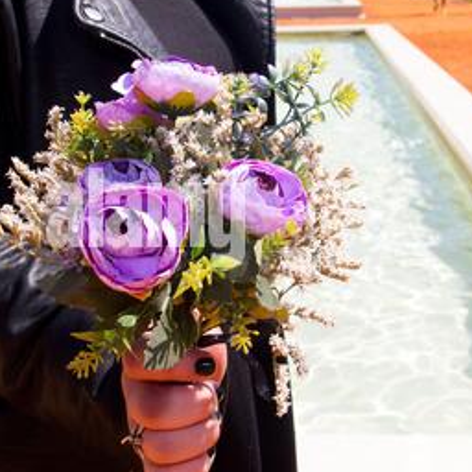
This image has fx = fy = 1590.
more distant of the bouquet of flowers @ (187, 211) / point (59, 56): point (59, 56)
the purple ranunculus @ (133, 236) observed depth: 988 millimeters
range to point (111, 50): 1230 millimeters
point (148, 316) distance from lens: 1042 millimeters
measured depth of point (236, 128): 1103 millimeters
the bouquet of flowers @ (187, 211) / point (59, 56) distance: 250 millimeters
